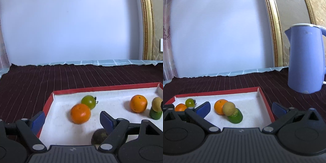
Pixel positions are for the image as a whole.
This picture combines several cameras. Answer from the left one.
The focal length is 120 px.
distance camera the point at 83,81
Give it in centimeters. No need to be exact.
It's roughly 41 centimeters from the lens.

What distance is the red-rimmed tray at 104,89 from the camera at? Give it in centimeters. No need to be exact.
Around 29 centimeters.

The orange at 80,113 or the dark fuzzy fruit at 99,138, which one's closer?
The dark fuzzy fruit is closer.

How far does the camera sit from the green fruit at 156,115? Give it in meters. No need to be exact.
Looks like 0.20 meters.

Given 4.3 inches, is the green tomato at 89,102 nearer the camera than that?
No

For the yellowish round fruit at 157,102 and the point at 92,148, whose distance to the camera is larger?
The yellowish round fruit at 157,102, it's more distant.

